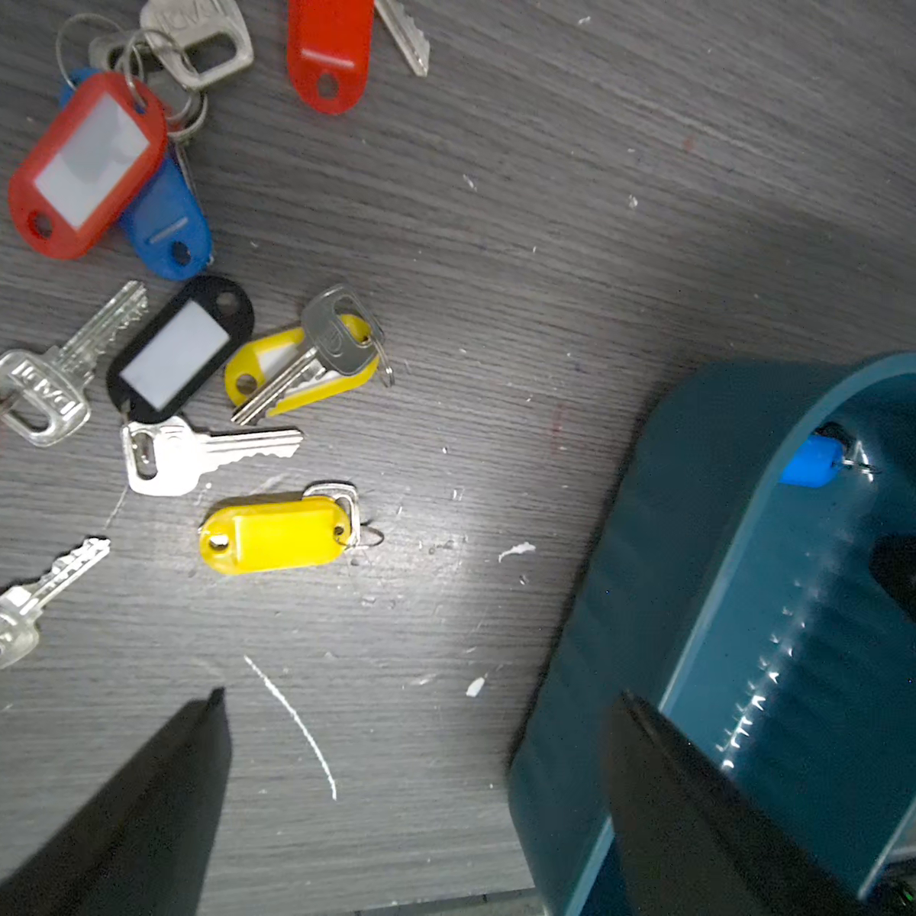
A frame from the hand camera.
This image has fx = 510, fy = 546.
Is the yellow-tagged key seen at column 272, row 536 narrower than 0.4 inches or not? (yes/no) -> No.
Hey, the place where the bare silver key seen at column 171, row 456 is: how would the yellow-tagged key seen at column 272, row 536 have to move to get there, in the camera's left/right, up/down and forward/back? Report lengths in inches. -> Left by 1.1 inches, up by 1.0 inches, back by 0.5 inches.
